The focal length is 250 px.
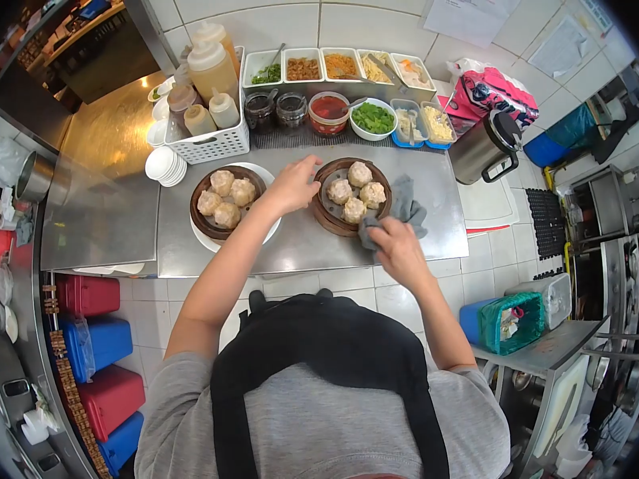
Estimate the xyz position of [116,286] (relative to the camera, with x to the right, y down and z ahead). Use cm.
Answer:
(-127.3, 28.3, 112.8)

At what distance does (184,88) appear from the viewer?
340 millimetres

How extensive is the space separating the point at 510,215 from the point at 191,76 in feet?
3.129

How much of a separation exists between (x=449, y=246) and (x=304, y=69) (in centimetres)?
52.9

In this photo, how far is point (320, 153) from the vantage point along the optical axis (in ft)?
1.668

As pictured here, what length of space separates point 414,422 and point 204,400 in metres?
0.186

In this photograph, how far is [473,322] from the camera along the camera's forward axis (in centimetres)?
109.6

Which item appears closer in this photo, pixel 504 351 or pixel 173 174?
pixel 173 174

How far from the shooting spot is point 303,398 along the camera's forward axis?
178 millimetres

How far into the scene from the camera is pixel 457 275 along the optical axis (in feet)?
4.355

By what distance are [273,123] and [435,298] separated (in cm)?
46.6

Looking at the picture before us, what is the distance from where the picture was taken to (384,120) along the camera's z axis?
0.481 m

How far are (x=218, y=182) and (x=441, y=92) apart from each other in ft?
2.103

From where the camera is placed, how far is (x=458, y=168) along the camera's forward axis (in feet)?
1.993

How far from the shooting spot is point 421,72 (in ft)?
1.593

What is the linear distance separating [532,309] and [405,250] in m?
1.306

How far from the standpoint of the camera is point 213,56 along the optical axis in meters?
0.296

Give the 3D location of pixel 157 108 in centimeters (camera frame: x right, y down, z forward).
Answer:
(-37.7, -31.5, 42.3)

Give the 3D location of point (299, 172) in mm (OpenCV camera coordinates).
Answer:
(-29, -99, 351)
